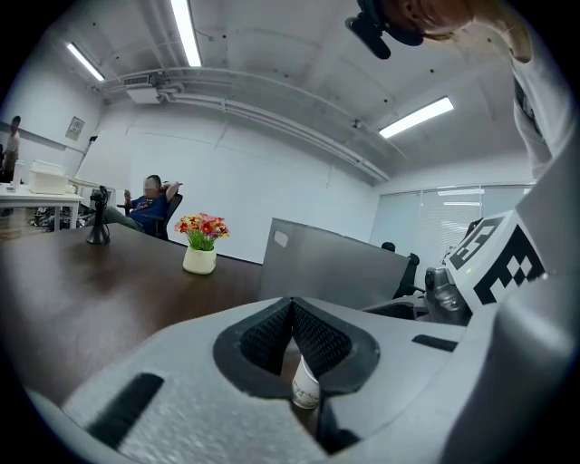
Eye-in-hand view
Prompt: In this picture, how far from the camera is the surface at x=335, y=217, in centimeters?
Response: 298.5 centimeters

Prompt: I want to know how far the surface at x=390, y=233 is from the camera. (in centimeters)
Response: 251.7 centimeters

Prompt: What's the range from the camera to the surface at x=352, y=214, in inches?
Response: 120.9 inches

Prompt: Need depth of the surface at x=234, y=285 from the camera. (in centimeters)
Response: 40.2 centimeters

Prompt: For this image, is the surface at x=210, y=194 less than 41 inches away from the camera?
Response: no

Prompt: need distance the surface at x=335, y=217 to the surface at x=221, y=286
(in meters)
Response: 2.948 meters

